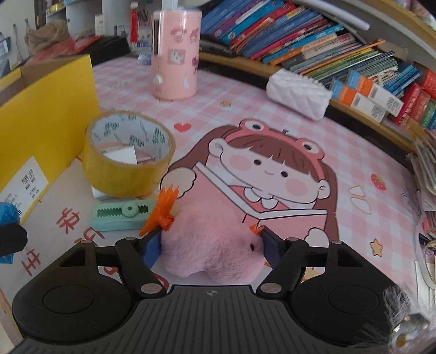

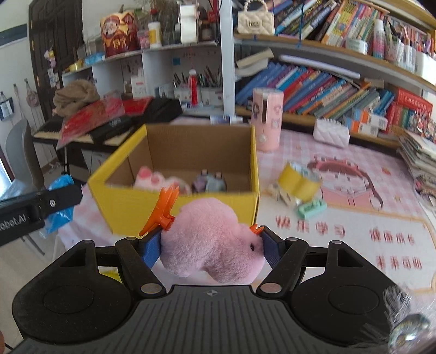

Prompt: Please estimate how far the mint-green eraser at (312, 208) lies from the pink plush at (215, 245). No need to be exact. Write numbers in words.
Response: Two hundred eighty-eight millimetres

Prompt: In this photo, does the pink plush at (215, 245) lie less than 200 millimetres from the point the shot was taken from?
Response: Yep

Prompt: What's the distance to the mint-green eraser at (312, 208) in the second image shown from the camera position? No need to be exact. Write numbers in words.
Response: Three hundred thirty-three millimetres

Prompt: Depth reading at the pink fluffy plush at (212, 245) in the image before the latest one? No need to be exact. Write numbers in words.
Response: One hundred nine millimetres

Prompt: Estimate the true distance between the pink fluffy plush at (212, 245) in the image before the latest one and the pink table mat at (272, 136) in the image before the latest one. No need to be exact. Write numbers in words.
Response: Two hundred twenty-three millimetres

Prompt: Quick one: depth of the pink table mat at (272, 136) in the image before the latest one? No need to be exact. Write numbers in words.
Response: Two hundred eighty-six millimetres

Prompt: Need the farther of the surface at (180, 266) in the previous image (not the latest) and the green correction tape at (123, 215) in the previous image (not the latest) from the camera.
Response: The green correction tape at (123, 215) in the previous image (not the latest)

